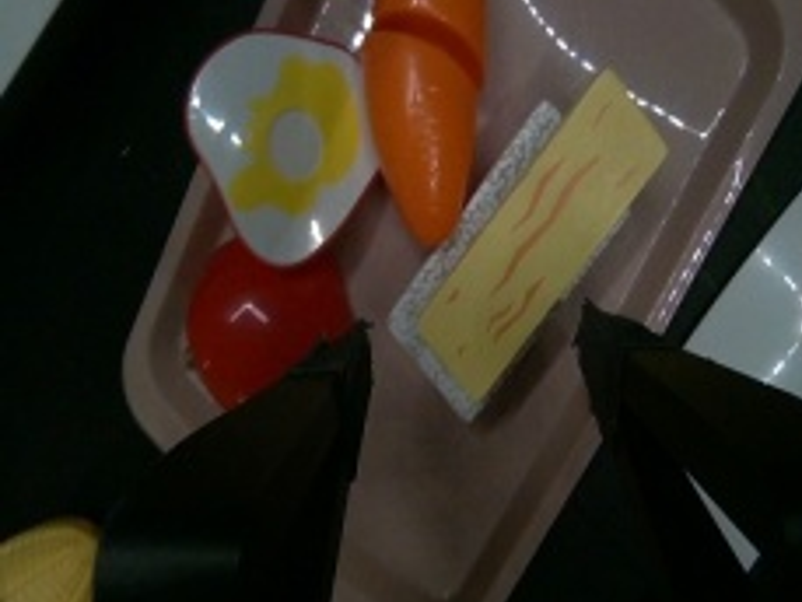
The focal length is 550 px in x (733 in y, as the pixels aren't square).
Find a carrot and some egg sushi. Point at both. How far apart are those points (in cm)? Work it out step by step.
Carrot: at (429, 57), depth ≈ 14.7 cm
Egg sushi: at (530, 243), depth ≈ 14.8 cm
Gap in the image plane ≈ 4.6 cm
Depth gap = 14.8 - 14.7 = 0.1 cm
Total distance = sqrt(gap in the image plane^2 + depth gap^2) = sqrt(4.6^2 + 0.1^2) = 4.6 cm
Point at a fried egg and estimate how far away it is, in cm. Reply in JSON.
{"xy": [288, 124], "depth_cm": 16.0}
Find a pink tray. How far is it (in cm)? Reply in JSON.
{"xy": [754, 5], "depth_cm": 16.8}
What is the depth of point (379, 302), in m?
0.19
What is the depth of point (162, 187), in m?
0.20
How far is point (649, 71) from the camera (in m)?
0.18
